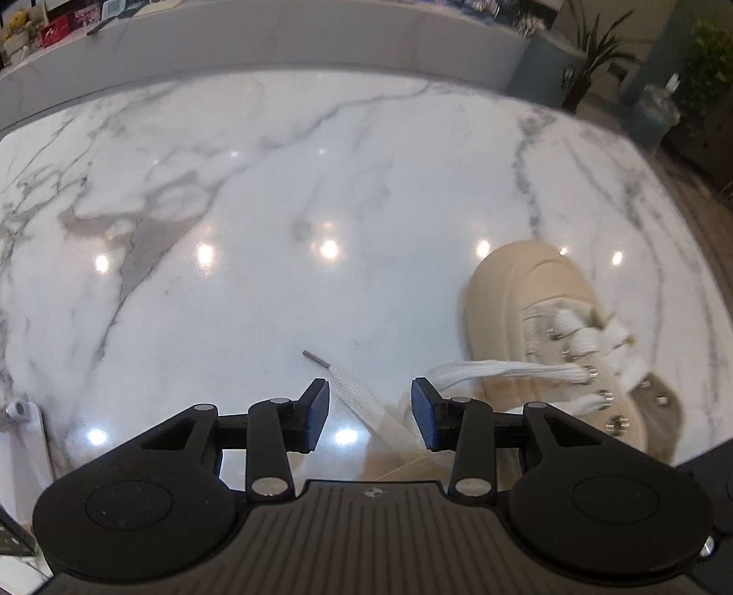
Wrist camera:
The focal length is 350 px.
Q: Between the beige sneaker at pixel [542, 315] and the long low cabinet at pixel [273, 47], what's closest to the camera? Answer in a sentence.
A: The beige sneaker is nearer.
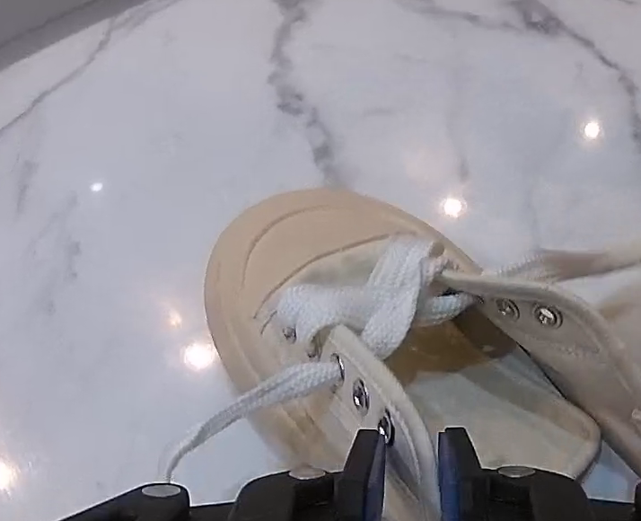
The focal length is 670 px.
Q: Between the marble table at pixel [43, 227] and the cream shoe at pixel [259, 263], what's closest to the camera? Answer in a sentence.
A: The cream shoe is nearer.
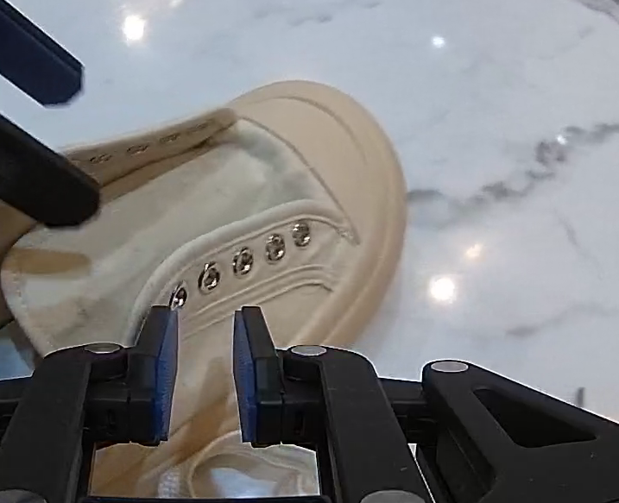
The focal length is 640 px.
Q: Between the point at [307, 267] and the point at [110, 91], what's closest to the camera? Answer in a sentence.
A: The point at [307, 267] is nearer.
